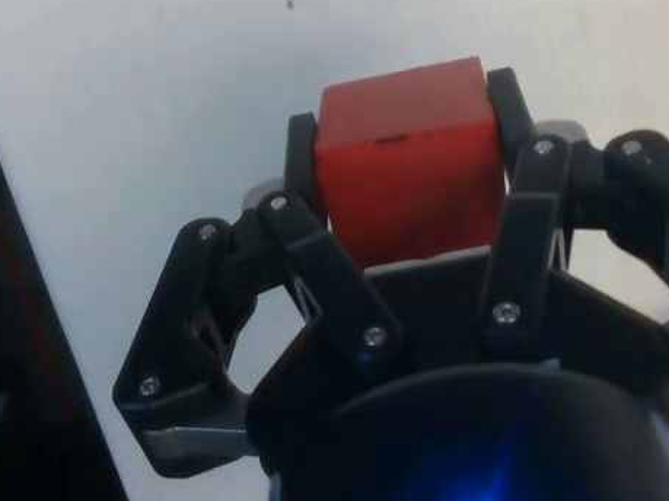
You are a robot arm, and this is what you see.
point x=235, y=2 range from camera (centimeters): 39
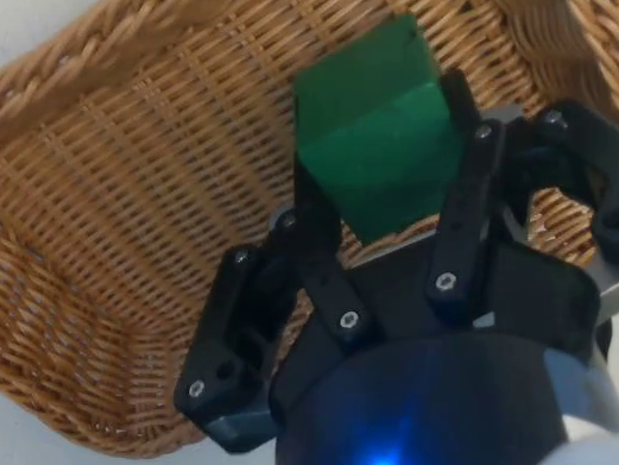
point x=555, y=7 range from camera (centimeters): 24
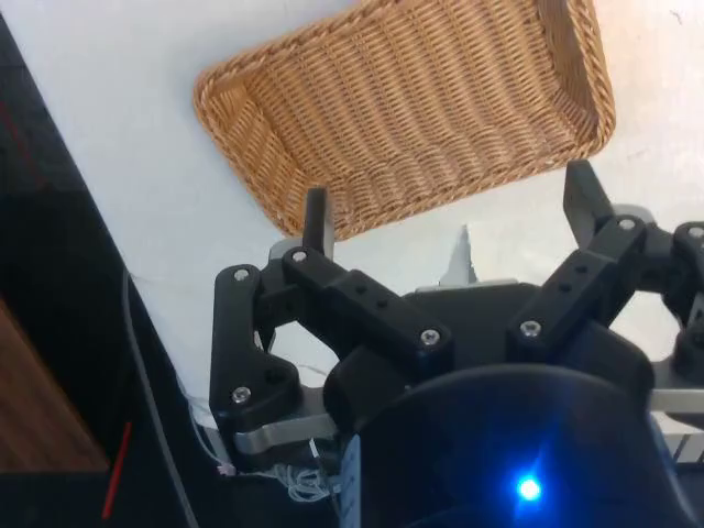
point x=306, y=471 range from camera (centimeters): 101
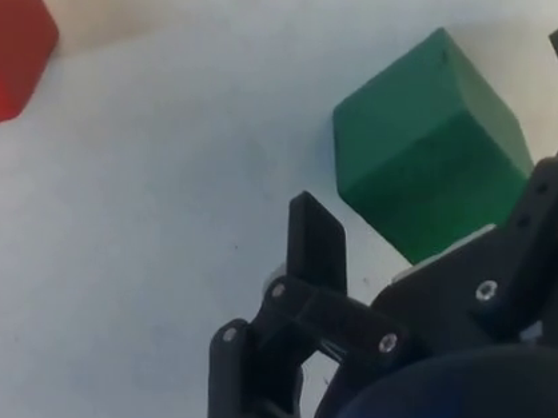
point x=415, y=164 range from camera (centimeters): 24
